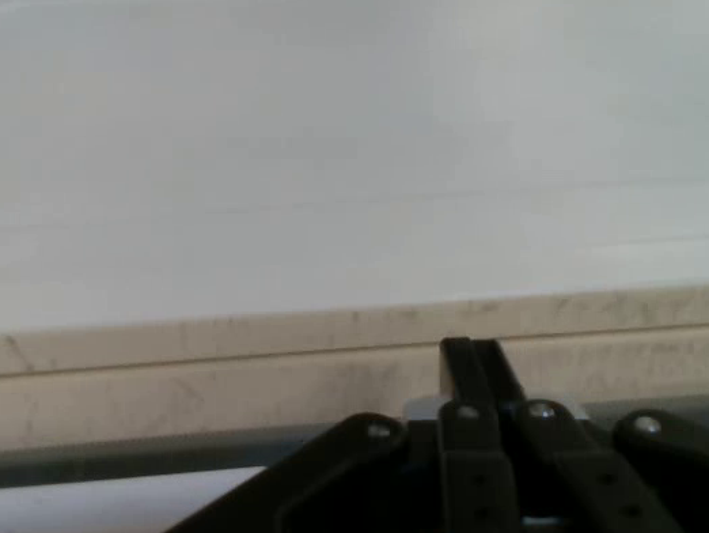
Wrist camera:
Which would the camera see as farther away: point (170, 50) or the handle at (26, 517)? point (170, 50)
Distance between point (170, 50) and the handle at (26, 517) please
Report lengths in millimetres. about 244 mm
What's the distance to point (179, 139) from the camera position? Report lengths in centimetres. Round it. about 32 cm
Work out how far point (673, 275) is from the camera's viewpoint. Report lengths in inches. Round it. about 10 in
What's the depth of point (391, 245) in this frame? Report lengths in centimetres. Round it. about 27 cm
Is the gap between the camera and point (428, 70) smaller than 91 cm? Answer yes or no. yes
